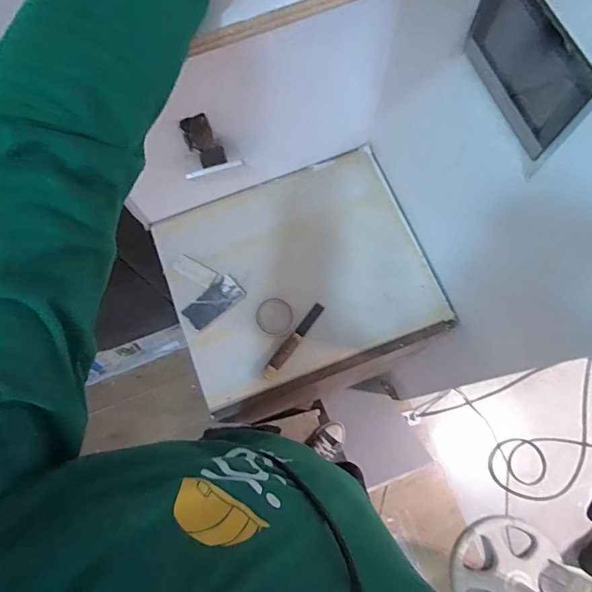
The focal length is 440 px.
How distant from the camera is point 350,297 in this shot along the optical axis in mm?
1026

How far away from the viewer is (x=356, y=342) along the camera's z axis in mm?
1005

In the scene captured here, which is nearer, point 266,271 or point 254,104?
point 254,104

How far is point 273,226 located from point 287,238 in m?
0.050

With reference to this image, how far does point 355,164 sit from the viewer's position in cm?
111.5

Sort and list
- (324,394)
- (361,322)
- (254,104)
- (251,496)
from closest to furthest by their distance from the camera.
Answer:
(251,496) < (254,104) < (361,322) < (324,394)

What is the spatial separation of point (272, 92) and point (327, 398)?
1229 millimetres

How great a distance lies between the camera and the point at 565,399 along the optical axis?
175.4 centimetres

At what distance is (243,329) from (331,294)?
218 mm

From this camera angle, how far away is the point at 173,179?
3.363 feet

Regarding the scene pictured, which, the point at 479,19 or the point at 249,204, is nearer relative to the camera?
the point at 479,19

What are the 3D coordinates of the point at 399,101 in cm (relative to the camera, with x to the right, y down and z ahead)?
(22.5, -42.2, 95.8)

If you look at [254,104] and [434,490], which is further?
[434,490]

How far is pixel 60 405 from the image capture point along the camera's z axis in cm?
25.7

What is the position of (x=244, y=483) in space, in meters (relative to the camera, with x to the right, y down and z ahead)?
(-0.037, 0.133, 0.314)

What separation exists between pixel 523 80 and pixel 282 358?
2.170 ft

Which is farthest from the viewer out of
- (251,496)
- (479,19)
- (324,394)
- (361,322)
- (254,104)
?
(324,394)

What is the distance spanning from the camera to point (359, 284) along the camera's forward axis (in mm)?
1030

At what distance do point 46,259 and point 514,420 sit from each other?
2001mm

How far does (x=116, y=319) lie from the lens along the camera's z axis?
187.1 centimetres

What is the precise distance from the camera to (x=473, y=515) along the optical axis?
6.159ft

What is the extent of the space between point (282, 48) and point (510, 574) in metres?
1.932

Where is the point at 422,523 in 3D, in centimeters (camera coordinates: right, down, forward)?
(51.1, 91.9, 179.1)
